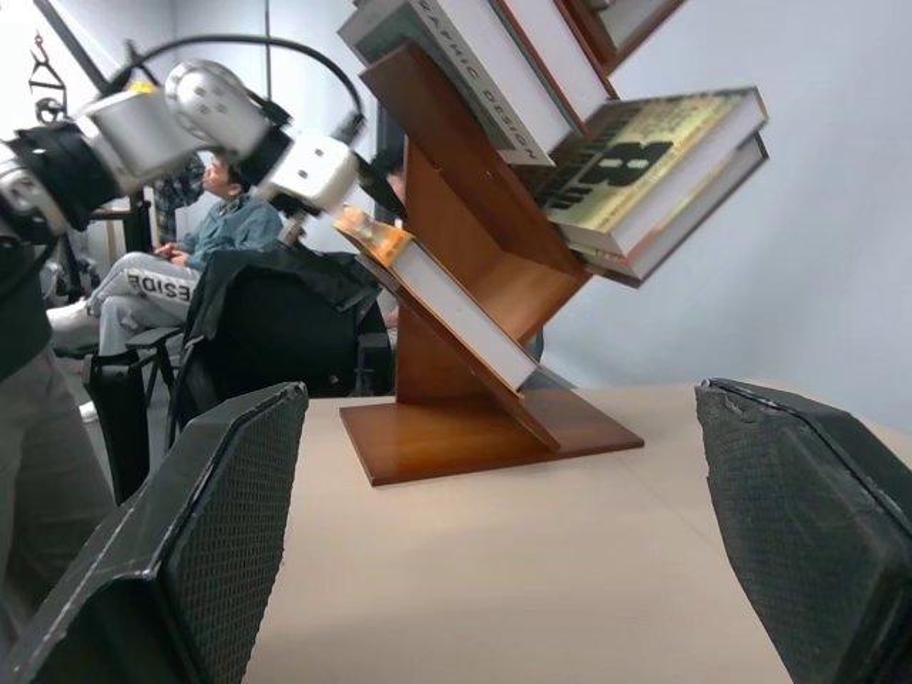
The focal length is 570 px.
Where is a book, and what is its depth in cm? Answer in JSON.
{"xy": [413, 270], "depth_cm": 43.3}
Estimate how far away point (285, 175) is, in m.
0.401
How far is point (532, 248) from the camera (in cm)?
53.7
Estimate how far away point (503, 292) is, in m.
0.584
